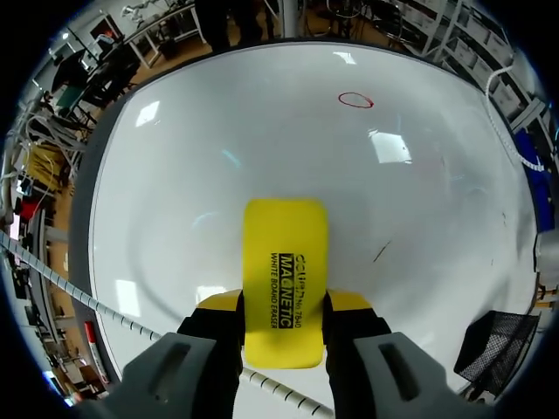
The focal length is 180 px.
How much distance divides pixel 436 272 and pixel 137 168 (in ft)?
1.06

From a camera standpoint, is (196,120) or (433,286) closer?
(433,286)

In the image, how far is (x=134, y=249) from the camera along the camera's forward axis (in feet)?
0.45

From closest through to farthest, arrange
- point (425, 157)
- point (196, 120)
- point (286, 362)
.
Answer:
point (286, 362), point (425, 157), point (196, 120)

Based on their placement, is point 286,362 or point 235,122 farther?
point 235,122

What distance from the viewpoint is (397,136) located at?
14.6 centimetres

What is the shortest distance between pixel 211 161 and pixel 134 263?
0.13 metres

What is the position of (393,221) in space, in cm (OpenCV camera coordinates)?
(8.7, 0.6, 12.8)

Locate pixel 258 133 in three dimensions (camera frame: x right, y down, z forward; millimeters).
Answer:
(-24, -73, 154)

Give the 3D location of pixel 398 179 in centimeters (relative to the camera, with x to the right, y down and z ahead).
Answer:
(9.9, -3.0, 13.6)

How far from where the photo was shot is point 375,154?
142 mm

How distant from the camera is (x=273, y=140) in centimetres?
15.1

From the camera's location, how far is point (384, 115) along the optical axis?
0.500 feet

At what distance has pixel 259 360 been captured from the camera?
0.08 meters

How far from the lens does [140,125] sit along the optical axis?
0.18 m

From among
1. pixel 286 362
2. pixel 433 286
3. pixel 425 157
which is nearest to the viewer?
pixel 286 362

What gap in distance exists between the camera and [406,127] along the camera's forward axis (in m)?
0.15

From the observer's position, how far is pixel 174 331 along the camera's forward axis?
0.12 meters

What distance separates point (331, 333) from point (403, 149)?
166 millimetres

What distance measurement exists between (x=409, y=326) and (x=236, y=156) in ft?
0.69

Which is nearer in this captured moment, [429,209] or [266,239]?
[266,239]

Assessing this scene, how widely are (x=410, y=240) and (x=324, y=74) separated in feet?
0.67

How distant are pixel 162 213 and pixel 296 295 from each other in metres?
0.14
